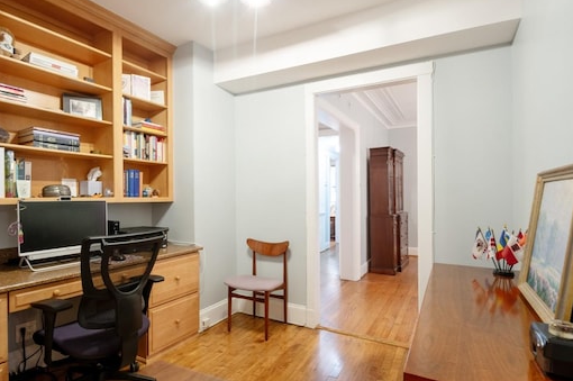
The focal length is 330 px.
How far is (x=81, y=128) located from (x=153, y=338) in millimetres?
1754

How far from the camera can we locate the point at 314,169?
311 cm

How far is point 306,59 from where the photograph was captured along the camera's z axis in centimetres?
277

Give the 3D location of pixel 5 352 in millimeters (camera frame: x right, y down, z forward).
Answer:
(-1421, 817, 1524)

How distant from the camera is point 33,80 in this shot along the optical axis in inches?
88.8

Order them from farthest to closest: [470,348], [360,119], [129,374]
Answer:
[360,119], [129,374], [470,348]

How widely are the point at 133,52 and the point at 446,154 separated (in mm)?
2814

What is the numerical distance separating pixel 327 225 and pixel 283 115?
17.3 ft

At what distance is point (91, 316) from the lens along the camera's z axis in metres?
1.68

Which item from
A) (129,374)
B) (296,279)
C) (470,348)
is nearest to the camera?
(470,348)

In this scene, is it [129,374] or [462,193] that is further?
[462,193]

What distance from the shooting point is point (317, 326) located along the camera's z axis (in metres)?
3.04

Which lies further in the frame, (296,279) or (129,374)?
(296,279)

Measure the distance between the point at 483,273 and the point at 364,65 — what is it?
5.99ft

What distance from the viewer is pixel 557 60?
1.40m

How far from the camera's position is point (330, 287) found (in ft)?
14.6

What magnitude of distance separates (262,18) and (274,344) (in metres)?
2.65

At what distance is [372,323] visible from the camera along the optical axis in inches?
125

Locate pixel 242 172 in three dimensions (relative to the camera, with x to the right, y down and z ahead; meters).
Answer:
(-0.47, -0.18, 3.40)

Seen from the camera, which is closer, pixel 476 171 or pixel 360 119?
pixel 476 171

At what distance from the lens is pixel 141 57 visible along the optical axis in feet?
10.1

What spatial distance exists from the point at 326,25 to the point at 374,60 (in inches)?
18.8

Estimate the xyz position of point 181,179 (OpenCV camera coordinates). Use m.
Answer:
(-0.99, -0.10, 3.00)
